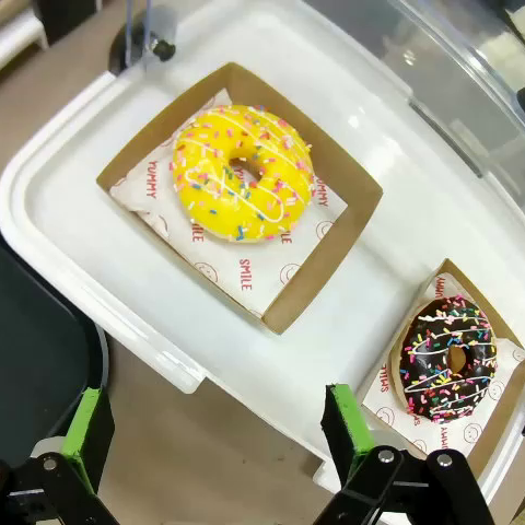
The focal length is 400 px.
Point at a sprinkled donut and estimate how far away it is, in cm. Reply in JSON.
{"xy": [238, 210], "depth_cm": 22.8}
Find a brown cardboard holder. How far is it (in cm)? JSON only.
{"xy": [346, 177], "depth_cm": 27.0}
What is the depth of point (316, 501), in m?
0.248
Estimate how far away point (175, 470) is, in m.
0.231
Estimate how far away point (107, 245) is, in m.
0.239
